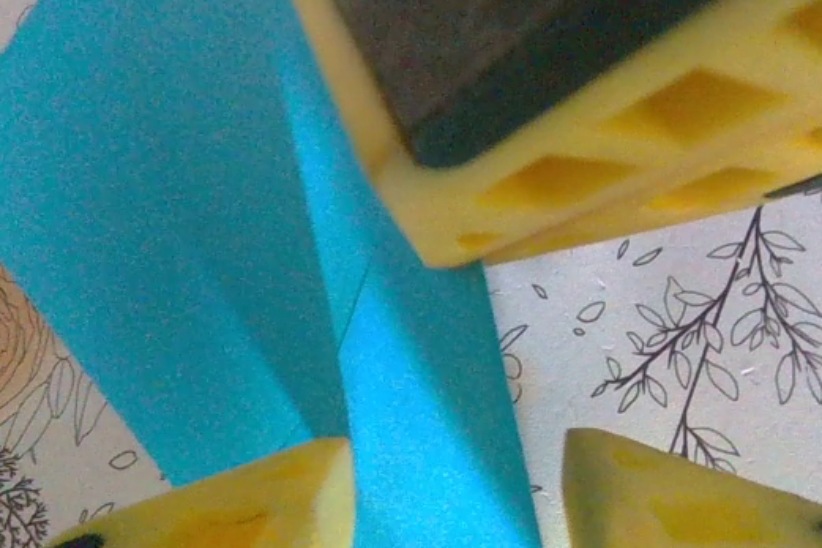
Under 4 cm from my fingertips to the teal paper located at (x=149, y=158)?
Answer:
No
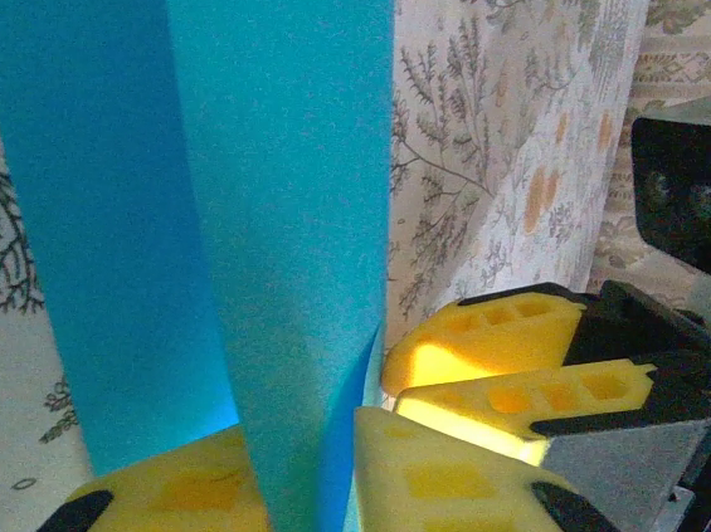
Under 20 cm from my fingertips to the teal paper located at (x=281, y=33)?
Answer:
Yes
